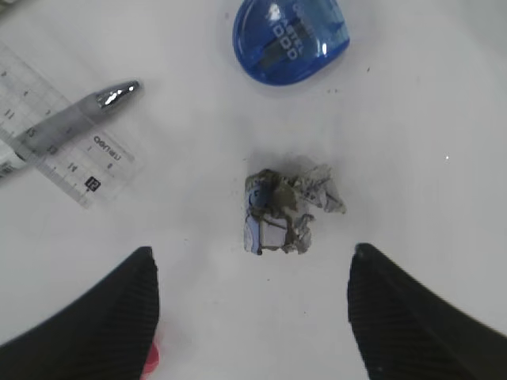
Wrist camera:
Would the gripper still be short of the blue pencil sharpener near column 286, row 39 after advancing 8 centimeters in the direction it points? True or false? false
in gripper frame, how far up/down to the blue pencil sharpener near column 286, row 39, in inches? 2.4 inches up
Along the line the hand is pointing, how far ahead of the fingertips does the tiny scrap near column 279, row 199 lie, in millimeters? roughly 38 millimeters
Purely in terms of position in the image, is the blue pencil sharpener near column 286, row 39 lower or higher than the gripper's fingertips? higher
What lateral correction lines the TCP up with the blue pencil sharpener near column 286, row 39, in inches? 0.5 inches to the right
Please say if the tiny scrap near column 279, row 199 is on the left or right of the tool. right
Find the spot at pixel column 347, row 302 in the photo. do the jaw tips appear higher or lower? higher
